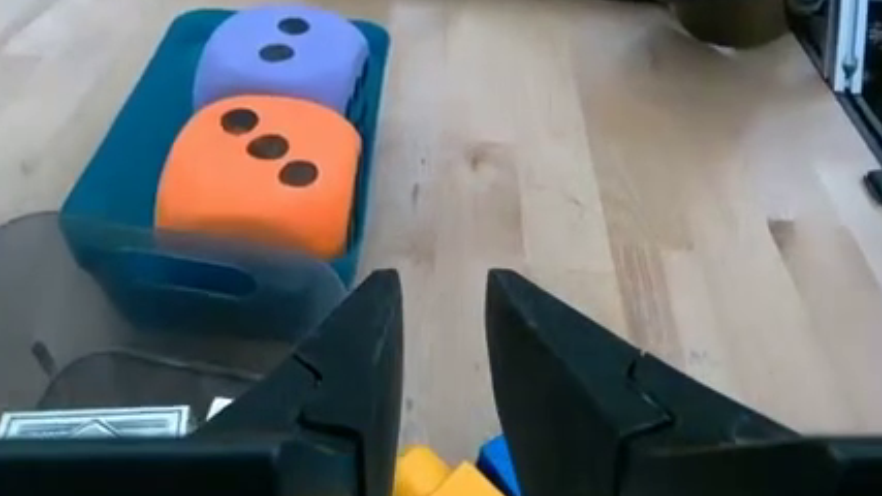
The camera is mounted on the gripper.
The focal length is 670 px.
Comparing how far the purple die at (x=286, y=50) and the orange die at (x=259, y=174) are from the camera, the farther is the purple die.
For the orange die at (x=259, y=174), the width is 78 mm.
